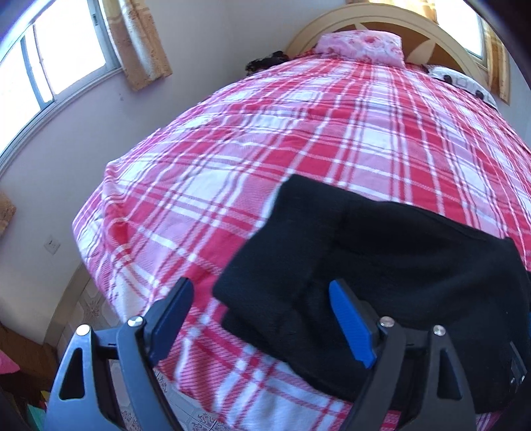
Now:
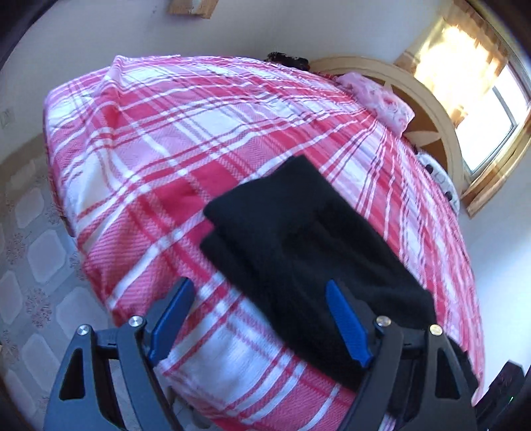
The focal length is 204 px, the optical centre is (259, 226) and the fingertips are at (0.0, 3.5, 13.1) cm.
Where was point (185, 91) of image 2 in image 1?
[171, 167]
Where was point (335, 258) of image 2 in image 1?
[372, 278]
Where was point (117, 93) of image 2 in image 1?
[117, 206]
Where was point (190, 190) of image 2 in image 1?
[204, 271]
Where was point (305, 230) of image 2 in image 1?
[322, 265]
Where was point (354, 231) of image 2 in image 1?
[387, 229]
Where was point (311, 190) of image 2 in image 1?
[310, 213]
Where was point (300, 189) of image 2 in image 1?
[301, 219]
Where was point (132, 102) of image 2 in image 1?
[133, 207]
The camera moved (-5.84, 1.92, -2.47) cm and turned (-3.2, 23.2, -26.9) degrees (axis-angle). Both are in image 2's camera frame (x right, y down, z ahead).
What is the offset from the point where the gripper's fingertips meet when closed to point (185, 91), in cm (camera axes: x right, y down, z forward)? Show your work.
Same point in image 1: (171, 167)
Lens distortion: too large to triangulate
Estimated depth: about 21.9 cm
Right of the camera: about -10.2 cm
Down from the camera: about -18.5 cm
From the fingertips = (right, down, depth) - fingertips = (-10.2, -18.5, 21.9) - (0.0, 3.5, 13.1) = (-10.2, -22.0, 8.8) cm
Between the fingers? no
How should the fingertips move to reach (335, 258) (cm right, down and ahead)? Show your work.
Same point in image 1: (372, 278)
Lens distortion: significant, but it mostly cancels in the depth
With the camera's turn undone = (372, 278) rotated by (3.2, -23.2, 26.9) degrees = (253, 284)
Shift in x = 253 - 335 = -82 px
Pixels from centre = 253 - 259 = -6 px
Depth = (focal length * move right - pixels from centre * move ahead) / shift = (204 * (-5.84) - (-6) * (-2.47)) / (-82) = (-1191.36 - 14.82) / (-82) = -1206.18 / (-82) = 14.7 cm
Right of the camera: about 5.8 cm
Down from the camera: about 2.4 cm
From the fingertips = (right, down, depth) - fingertips = (5.8, 2.4, 14.7) - (0.0, 3.5, 13.1) = (5.8, -1.1, 1.6) cm
Between the fingers? no
